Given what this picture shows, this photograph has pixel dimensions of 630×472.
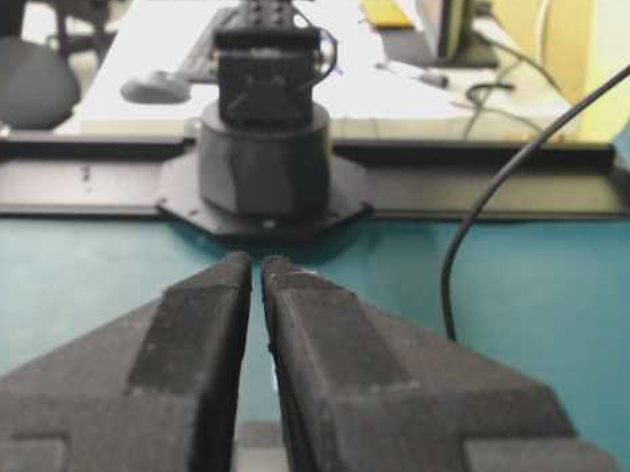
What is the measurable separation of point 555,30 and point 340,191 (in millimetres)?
1175

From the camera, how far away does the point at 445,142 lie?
95.2 cm

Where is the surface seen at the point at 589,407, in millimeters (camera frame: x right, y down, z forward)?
(187, 117, 612)

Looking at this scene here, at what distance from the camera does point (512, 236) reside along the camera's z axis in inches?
32.53

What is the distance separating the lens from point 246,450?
0.513m

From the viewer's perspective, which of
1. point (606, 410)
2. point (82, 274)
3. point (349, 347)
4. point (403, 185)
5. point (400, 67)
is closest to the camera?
point (349, 347)

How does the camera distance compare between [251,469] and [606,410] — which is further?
[606,410]

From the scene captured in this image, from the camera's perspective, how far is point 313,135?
74.5cm

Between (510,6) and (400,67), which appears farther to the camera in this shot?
(510,6)

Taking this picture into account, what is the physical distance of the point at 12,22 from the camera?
2062 mm

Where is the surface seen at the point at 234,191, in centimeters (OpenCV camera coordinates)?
(-6.9, -3.9, 75.9)

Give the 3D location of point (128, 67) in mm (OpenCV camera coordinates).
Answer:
(-260, -235, 1224)

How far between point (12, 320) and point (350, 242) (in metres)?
0.297

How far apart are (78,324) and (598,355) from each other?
390mm

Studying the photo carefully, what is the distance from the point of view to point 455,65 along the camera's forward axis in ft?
4.200

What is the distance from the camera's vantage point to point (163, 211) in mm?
800

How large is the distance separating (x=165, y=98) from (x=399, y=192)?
1.272ft

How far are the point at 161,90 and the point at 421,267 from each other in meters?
0.519

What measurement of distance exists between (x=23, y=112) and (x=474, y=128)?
3.162ft

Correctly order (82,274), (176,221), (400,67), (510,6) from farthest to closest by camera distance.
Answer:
(510,6) → (400,67) → (176,221) → (82,274)

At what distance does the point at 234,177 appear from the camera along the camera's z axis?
75.2 centimetres

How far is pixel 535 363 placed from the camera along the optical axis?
652mm

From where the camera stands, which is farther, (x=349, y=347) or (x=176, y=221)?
(x=176, y=221)
